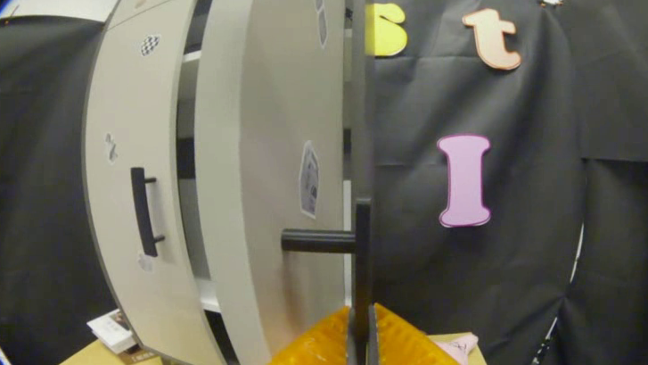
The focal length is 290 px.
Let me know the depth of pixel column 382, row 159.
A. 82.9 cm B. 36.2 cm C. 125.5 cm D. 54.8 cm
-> A.
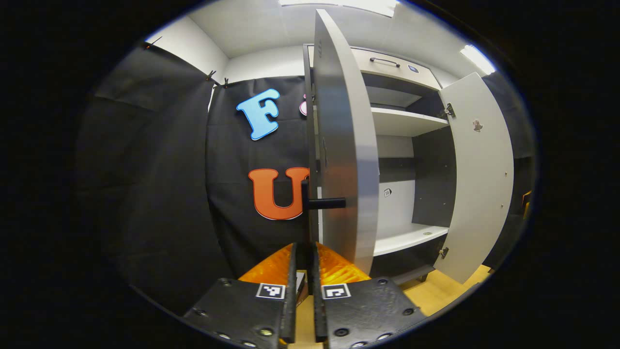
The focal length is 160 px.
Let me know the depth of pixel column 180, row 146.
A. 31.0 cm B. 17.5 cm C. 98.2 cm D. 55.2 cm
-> D.
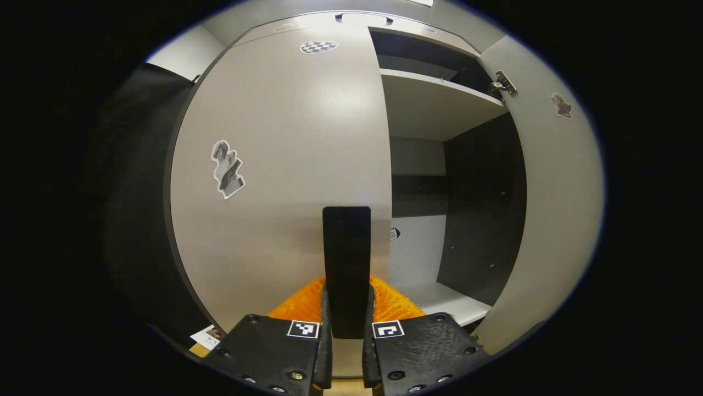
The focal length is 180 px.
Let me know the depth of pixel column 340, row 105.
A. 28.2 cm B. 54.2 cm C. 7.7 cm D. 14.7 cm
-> D.
